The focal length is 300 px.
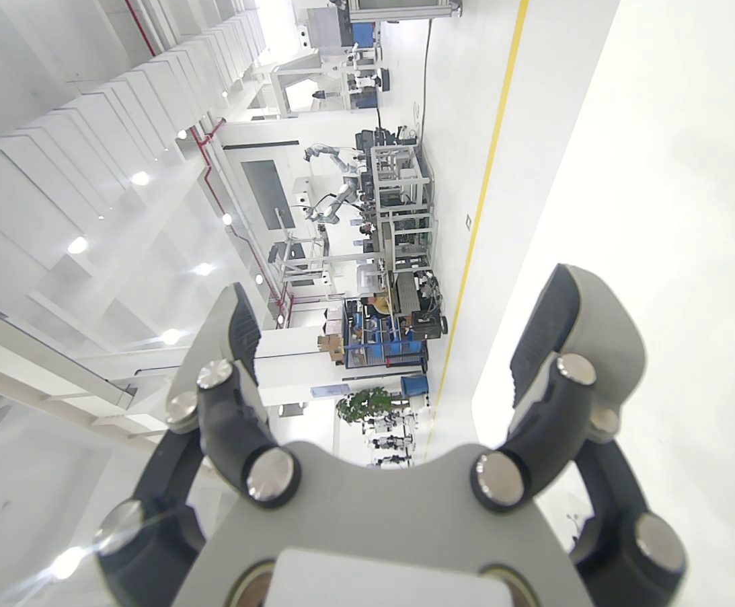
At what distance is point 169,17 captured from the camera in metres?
5.646

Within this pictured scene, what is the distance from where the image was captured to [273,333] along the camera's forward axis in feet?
23.926

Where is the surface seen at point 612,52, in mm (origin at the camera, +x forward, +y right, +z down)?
(217, 213, -216)

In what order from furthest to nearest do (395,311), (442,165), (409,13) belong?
(395,311), (442,165), (409,13)

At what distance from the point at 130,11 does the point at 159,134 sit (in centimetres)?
276.5

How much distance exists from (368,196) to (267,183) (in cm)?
593.6

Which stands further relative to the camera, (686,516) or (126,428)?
(126,428)

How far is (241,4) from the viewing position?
7063 millimetres

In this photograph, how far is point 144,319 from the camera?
7.117 m

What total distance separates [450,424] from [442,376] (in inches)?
26.08

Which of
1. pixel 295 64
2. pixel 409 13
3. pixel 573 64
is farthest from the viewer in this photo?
pixel 295 64

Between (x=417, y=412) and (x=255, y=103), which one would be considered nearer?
(x=417, y=412)

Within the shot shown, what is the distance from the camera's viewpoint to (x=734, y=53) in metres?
0.139

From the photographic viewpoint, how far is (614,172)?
24.2 centimetres

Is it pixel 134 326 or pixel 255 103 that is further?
pixel 255 103

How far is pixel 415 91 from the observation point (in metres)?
4.234

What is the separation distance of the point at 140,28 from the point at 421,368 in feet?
28.607

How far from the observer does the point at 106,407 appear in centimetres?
661.3

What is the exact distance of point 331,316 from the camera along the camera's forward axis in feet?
21.560

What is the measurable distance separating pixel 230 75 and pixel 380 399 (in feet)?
26.569

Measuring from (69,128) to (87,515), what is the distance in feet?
24.088

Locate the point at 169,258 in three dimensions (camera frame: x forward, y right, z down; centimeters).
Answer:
(756.1, -476.6, -117.1)

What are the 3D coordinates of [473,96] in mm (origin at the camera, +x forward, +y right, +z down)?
(2143, 856, -1667)
